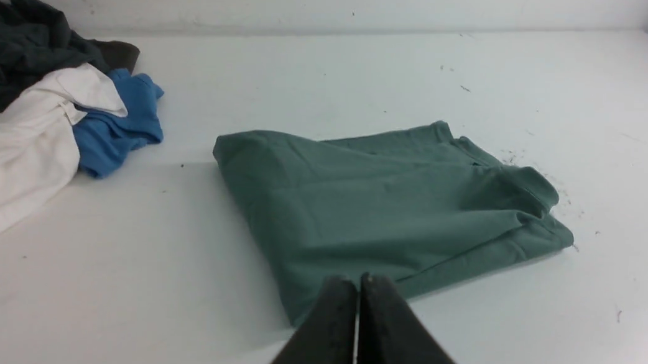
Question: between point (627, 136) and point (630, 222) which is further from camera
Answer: point (627, 136)

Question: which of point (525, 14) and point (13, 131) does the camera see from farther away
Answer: point (525, 14)

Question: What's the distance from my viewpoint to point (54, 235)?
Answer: 541 millimetres

